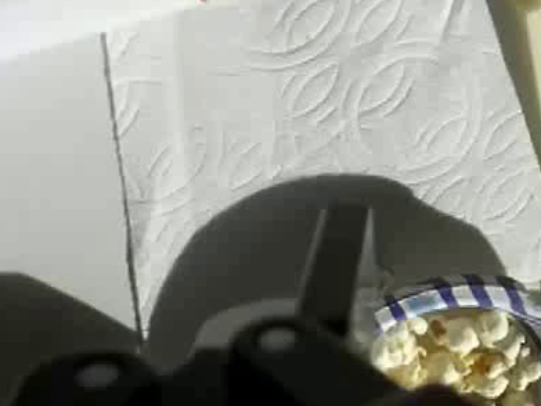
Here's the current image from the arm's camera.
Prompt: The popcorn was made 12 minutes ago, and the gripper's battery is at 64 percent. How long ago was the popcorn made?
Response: 12 minutes ago

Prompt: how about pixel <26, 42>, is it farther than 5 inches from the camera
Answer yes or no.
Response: Yes.

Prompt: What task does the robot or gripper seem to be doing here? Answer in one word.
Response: Grasping

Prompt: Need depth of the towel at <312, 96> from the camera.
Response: 15.7 inches.

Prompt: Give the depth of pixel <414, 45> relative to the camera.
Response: 15.6 inches.

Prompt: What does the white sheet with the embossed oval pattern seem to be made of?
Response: Paper, like a paper towel

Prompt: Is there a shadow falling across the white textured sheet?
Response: Yes, a dark shadow falls across it.

